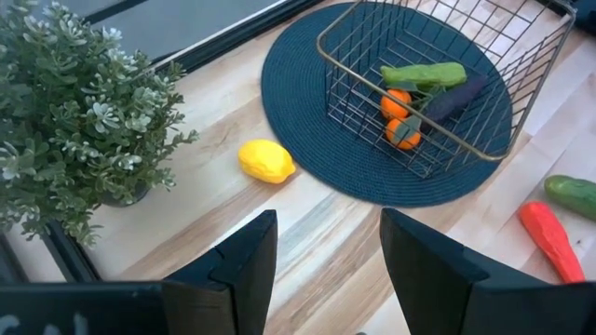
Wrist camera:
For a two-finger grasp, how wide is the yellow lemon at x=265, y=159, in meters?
0.047

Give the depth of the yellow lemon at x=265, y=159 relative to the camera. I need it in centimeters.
34.8

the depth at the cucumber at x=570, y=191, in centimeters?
36.8

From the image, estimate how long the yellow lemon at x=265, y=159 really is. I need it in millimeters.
69

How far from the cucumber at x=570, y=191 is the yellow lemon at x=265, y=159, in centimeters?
37.5

